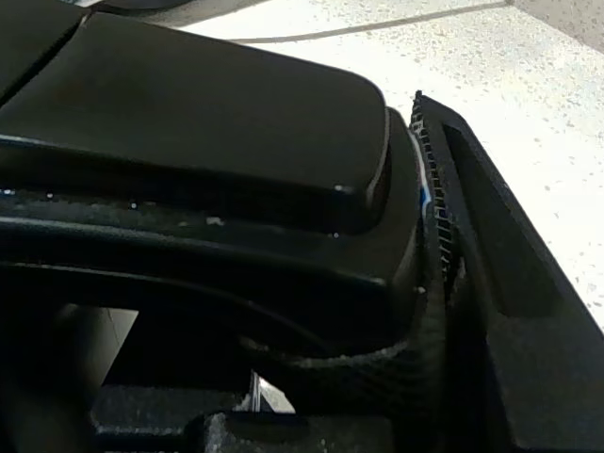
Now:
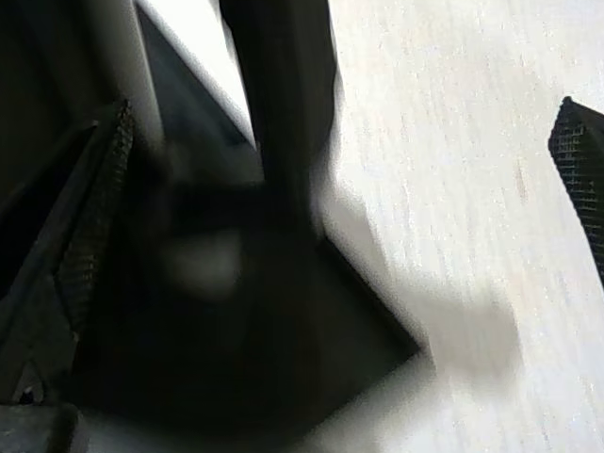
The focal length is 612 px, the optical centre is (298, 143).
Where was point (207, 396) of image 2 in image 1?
out of view
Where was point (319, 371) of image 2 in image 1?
out of view
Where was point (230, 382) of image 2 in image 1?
out of view
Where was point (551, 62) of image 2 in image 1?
out of view
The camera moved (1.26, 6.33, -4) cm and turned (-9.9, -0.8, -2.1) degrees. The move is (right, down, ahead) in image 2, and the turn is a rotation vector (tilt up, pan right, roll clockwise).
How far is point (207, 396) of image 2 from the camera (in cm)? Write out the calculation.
In image 1: out of view, so can't triangulate
Estimated depth ≈ 20.8 cm
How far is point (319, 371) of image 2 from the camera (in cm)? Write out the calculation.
In image 1: out of view, so can't triangulate
Estimated depth ≈ 22.0 cm
